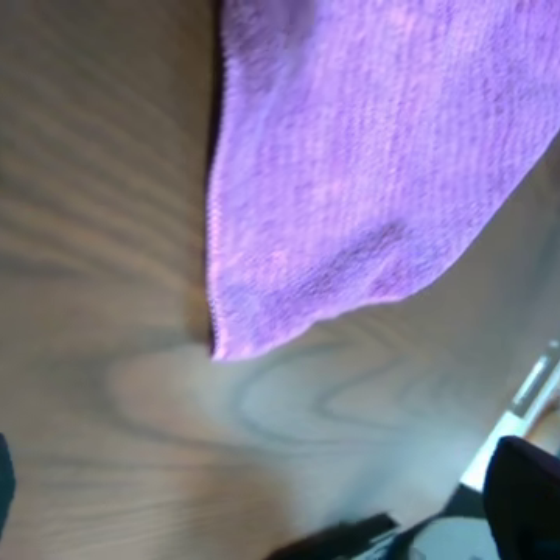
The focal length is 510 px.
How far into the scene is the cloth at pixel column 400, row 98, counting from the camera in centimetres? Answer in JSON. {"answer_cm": 23.3}
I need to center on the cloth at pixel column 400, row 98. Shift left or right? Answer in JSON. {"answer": "right"}
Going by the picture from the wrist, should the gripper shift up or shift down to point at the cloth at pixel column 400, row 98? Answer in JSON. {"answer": "up"}
